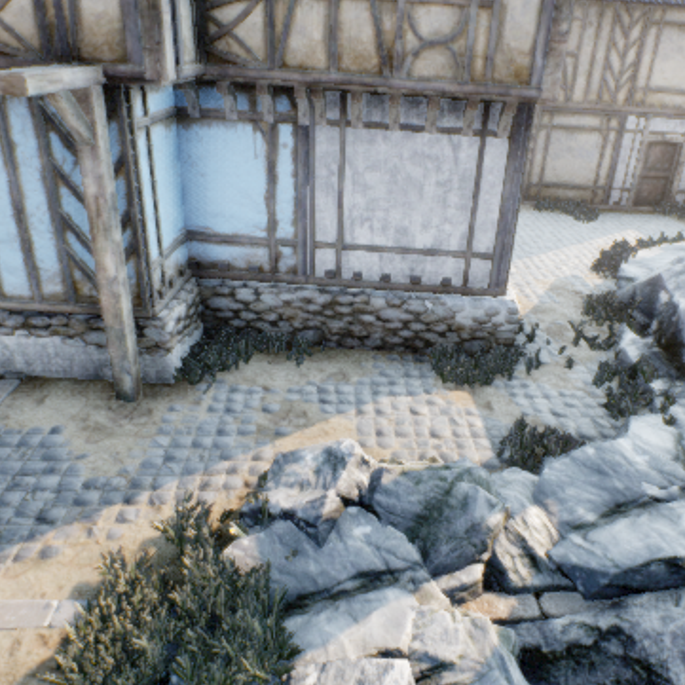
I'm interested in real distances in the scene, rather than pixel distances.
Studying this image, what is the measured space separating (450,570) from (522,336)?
224 inches

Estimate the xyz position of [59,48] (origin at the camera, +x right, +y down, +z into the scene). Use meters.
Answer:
(-3.00, -3.18, 6.75)

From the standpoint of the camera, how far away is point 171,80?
23.4 ft

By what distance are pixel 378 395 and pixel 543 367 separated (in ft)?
9.34

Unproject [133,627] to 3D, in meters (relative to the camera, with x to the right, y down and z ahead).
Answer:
(-1.64, 2.28, 5.10)

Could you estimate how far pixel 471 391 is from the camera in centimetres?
877

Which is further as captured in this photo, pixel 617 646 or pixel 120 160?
pixel 120 160

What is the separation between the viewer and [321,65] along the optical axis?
7619mm

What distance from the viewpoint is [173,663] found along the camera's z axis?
4.63 metres

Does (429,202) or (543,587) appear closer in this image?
(543,587)

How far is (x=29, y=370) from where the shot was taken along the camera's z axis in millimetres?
8901

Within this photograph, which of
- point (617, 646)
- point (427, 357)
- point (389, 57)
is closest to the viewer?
point (617, 646)

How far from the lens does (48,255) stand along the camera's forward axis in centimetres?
811

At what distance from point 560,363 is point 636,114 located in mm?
11815

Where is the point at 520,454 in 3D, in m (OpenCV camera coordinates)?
(2.17, 1.34, 7.15)

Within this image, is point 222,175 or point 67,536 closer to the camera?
point 67,536

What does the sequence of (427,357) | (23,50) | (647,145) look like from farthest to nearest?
(647,145) → (427,357) → (23,50)

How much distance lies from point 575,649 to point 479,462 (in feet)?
8.15

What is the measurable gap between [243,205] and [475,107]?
11.9ft

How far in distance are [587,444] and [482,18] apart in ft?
17.5

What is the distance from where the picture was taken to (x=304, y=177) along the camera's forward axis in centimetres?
883

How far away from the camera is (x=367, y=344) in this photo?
9791 mm

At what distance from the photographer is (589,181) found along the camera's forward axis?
18331mm
